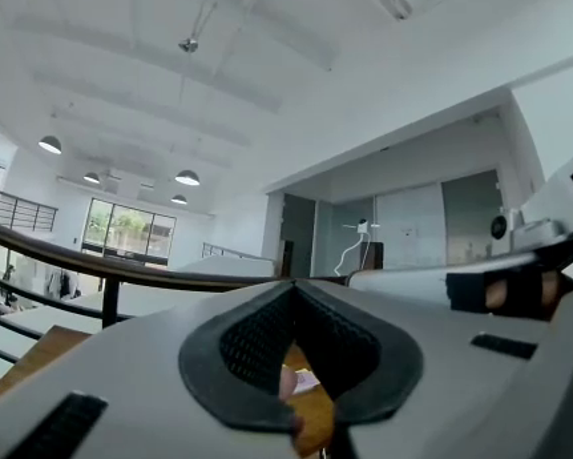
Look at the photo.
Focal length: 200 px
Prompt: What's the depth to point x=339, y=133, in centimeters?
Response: 192.6 centimeters

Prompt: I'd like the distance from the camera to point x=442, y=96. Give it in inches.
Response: 39.6 inches

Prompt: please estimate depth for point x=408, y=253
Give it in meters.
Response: 3.103 meters

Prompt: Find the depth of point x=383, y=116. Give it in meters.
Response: 1.461 meters

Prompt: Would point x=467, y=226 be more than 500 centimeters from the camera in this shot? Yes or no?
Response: No

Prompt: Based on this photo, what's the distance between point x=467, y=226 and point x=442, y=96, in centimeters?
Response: 228.9 centimeters

